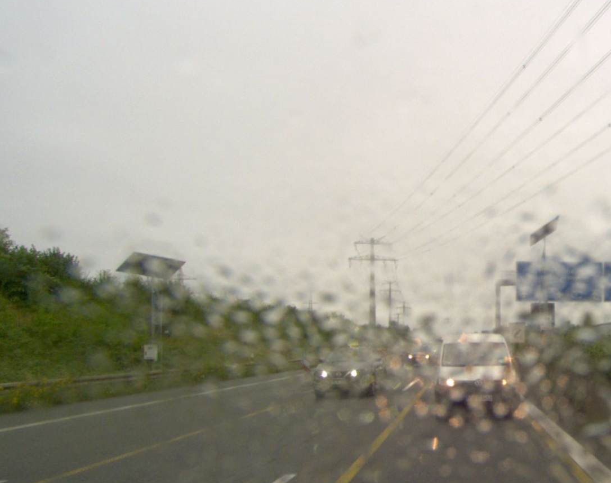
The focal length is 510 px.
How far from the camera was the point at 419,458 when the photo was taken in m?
6.91

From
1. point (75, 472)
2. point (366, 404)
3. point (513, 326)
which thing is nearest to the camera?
point (75, 472)

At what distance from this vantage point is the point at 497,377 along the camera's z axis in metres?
9.74

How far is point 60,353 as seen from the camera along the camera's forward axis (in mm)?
24547

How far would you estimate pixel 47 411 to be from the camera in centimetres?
1722

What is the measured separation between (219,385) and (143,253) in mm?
6974

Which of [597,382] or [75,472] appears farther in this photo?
[597,382]

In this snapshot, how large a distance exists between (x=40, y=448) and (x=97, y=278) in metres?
30.4

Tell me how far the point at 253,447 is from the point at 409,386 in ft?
38.3

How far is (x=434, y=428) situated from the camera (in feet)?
31.2

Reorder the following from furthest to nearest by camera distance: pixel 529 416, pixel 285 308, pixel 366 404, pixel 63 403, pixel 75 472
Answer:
pixel 285 308 > pixel 63 403 > pixel 366 404 > pixel 529 416 > pixel 75 472

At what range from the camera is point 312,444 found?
29.1 ft

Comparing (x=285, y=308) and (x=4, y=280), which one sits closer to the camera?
(x=4, y=280)

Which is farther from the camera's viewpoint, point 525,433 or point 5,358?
point 5,358

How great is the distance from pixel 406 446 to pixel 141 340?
25.9m

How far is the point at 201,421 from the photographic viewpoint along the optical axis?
1273 cm

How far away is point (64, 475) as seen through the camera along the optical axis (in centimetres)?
790

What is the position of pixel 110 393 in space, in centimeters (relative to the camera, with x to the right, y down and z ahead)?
(-656, 549, 2042)

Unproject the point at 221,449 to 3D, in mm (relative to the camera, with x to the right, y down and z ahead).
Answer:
(-1376, 3491, 8987)

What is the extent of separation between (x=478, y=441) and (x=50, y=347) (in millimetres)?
22032

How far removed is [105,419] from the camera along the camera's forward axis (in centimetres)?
1448

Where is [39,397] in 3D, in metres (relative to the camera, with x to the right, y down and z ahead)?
(-7.11, 4.53, 16.75)

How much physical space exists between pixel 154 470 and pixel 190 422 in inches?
203
